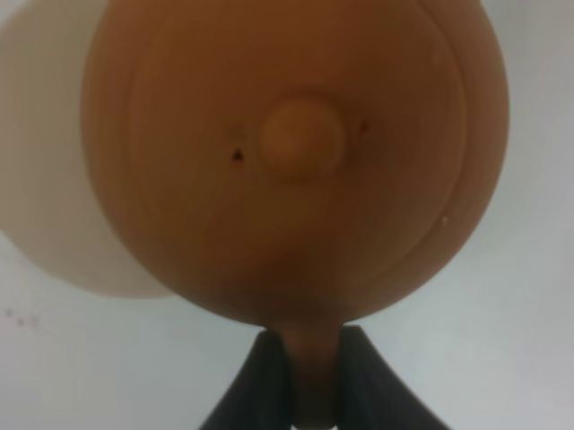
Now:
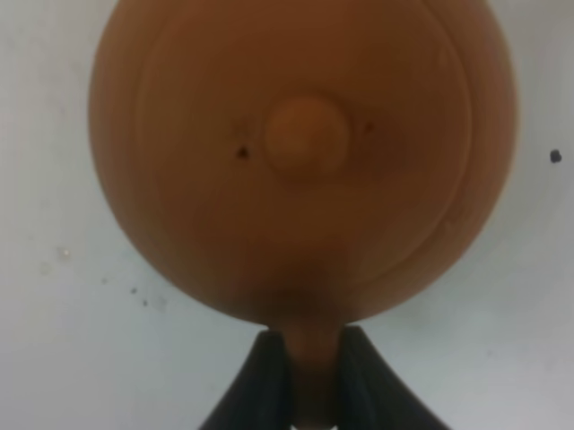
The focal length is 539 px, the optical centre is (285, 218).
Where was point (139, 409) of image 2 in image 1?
[35, 417]
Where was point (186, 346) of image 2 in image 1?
[63, 357]
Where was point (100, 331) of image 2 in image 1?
out of view
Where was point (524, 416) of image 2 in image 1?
hidden
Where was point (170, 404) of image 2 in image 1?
[61, 409]
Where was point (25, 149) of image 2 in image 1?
out of view
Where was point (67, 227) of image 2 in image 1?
out of view
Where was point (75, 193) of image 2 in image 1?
out of view
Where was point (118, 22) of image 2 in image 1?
out of view
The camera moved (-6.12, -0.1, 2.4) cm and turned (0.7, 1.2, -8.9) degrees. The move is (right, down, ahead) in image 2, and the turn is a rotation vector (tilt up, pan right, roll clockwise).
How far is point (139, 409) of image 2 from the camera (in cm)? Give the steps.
Same point in image 1: (35, 417)
Lens distortion: small
Without the rotation = (35, 417) rotated by (-0.7, -1.2, 8.9) degrees = (-9, 384)
Shift in x = -9 - 139 = -148 px
Pixels from centre = -9 - 285 = -294 px
Depth = (focal length * move right - pixels from centre * move ahead) / shift = (539 * (-6.12) - (-294) * 2.4) / (-148) = (-3298.68 - (-705.6)) / (-148) = -2593.08 / (-148) = 17.5 cm
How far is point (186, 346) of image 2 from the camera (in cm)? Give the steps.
Same point in image 1: (63, 357)
Lens distortion: small
Without the rotation = (63, 357) rotated by (-0.7, -1.2, 8.9) degrees = (29, 328)
Shift in x = 29 - 186 = -157 px
Pixels from centre = 29 - 285 = -256 px
Depth = (focal length * move right - pixels from centre * move ahead) / shift = (539 * (-6.12) - (-256) * 2.4) / (-157) = (-3298.68 - (-614.4)) / (-157) = -2684.28 / (-157) = 17.1 cm
